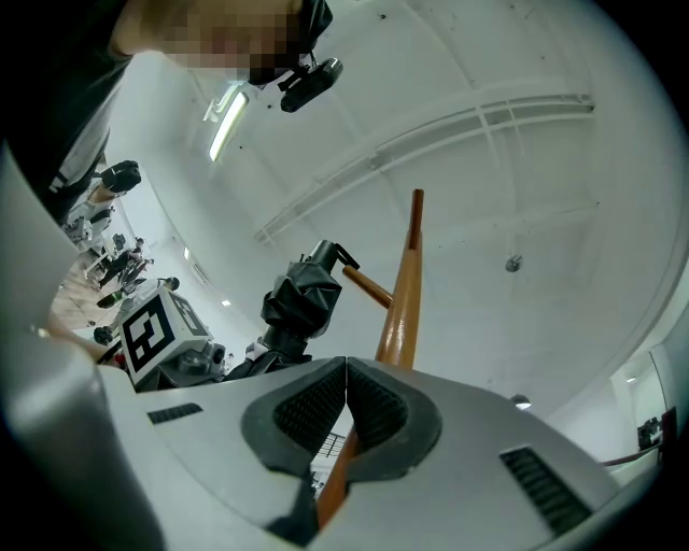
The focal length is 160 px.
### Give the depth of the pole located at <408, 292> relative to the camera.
approx. 16.1 centimetres

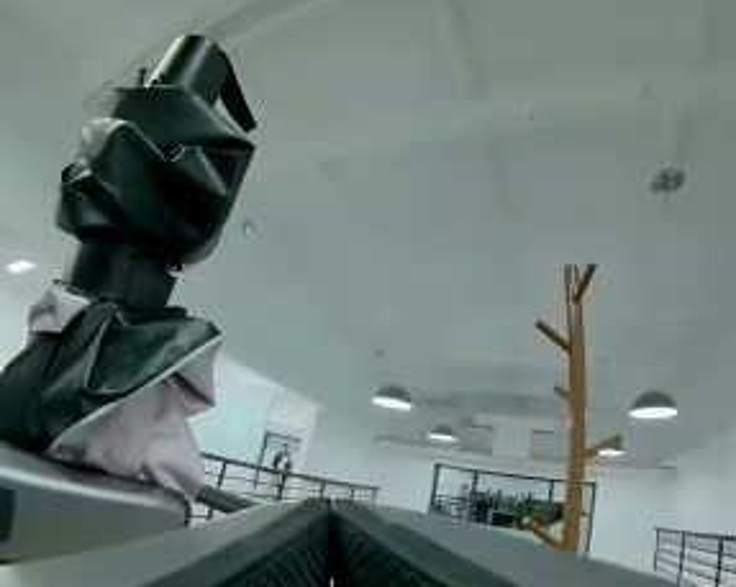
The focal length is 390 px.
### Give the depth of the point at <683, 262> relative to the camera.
approx. 327.9 centimetres

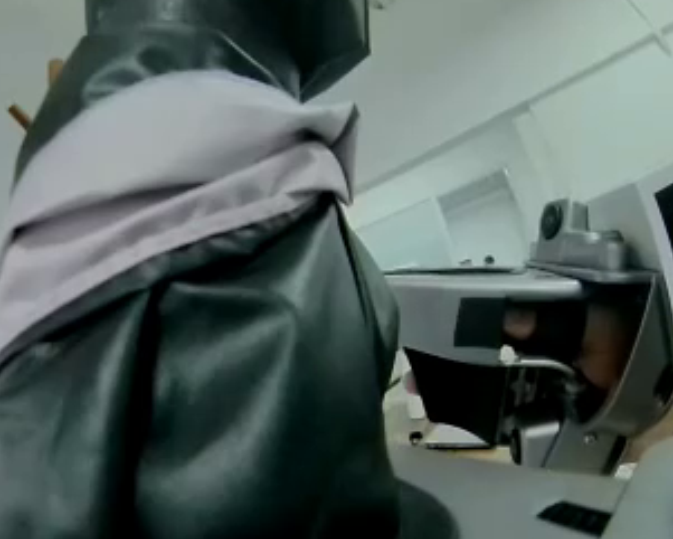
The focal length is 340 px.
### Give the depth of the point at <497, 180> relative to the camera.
approx. 438.6 centimetres

